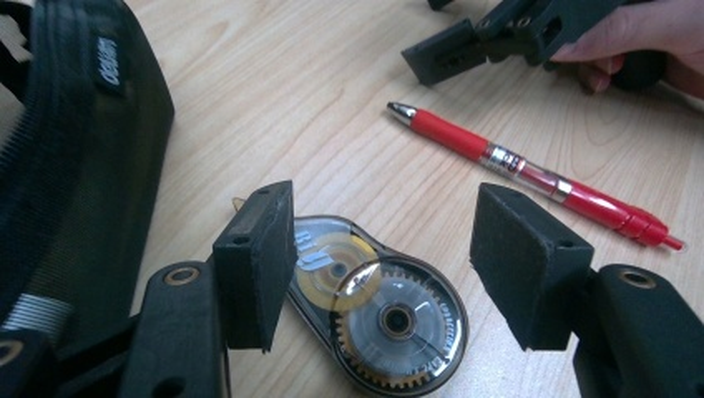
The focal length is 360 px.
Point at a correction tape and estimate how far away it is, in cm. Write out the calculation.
Pixel: (377, 302)
Edge pixels: (338, 362), (398, 253)
Span in the image = √((398 − 338)² + (362 − 253)²) = 124 px
True span ≈ 4.4 cm
Depth = focal length × true span / span in the image = 360 × 4.4 / 124 = 12.8 cm
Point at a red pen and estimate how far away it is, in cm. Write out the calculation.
Pixel: (620, 216)
Edge pixels: (392, 111), (685, 246)
Span in the image = √((685 − 392)² + (246 − 111)²) = 323 px
True span ≈ 14.5 cm
Depth = focal length × true span / span in the image = 360 × 14.5 / 323 = 16.2 cm
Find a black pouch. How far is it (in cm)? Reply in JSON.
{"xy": [83, 143], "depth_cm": 8.8}
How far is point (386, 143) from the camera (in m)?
0.184
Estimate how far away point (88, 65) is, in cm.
9.5
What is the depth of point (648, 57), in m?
0.200
